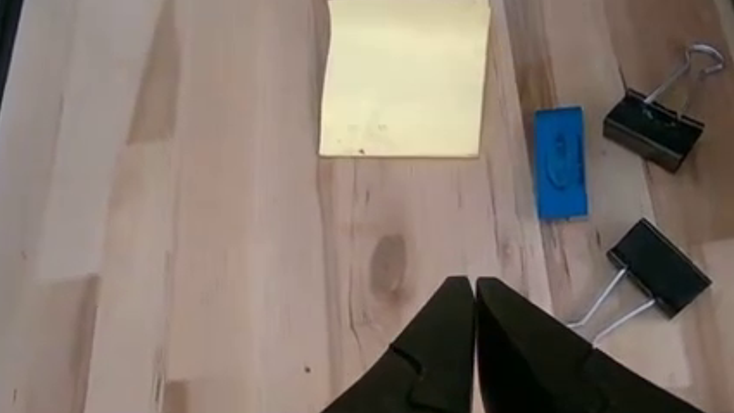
Find which of the spot at pixel (346, 315) and the spot at pixel (541, 315) lies farther from the camera.
spot at pixel (346, 315)
How far does the camera sit from the spot at pixel (679, 206) in millimetres? Number only.
203
Along the viewing direction, how far away is the blue block located at (558, 163) in millimetres? Number only.
220
how far away is the spot at pixel (208, 291) from the camera in this shot
Answer in millimetres. Number only.
271
How far away from the viewer does the spot at pixel (460, 189) sit in millimetres? Number only.
240
How far does the camera sit from the spot at pixel (177, 68) in millimetres? Number only.
327
What's the straight distance from the spot at pixel (541, 315) over to the blue block located at (558, 163) in millimetres? Number only.
150
What's the z-distance of the spot at pixel (227, 128) from the camera in millimetres? Number only.
299
